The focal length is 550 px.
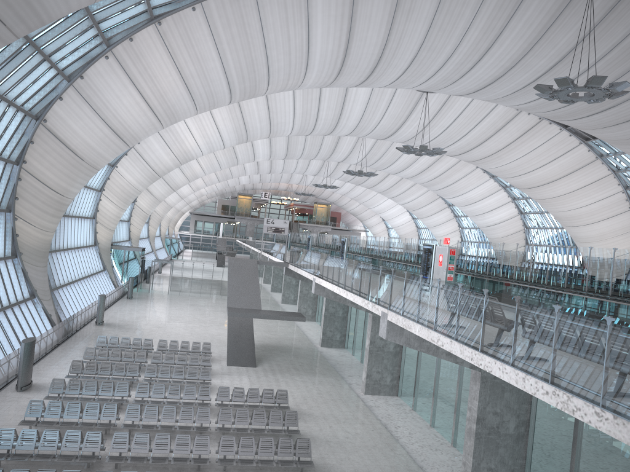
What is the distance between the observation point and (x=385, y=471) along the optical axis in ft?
52.7

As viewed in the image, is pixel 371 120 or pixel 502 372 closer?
pixel 502 372

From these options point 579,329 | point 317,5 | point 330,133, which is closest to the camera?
point 579,329

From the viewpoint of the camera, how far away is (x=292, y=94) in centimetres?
4309

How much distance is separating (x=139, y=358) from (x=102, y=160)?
36.9ft

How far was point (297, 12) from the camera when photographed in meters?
25.1

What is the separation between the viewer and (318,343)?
116ft

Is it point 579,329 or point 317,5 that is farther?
point 317,5

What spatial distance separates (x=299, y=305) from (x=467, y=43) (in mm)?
23871

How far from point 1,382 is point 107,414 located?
5.87m

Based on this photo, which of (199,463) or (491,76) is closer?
(199,463)

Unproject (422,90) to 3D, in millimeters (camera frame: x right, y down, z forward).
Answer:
(7170, -9703, 36232)

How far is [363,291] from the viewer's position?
16337 millimetres

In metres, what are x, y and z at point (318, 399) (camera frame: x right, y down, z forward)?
(0.17, 6.77, 22.52)

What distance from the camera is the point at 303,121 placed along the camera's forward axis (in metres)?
47.0

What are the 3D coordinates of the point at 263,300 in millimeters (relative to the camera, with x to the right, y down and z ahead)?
(-5118, 6405, 54354)

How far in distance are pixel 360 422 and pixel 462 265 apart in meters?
8.22

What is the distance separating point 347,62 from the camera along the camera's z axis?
29514mm

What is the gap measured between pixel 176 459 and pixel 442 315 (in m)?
8.42

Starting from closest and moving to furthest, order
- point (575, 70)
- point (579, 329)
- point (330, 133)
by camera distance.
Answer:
point (579, 329) → point (575, 70) → point (330, 133)

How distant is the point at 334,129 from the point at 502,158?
16.1 meters

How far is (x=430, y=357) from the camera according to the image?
21579 mm

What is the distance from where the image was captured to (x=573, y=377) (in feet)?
22.4
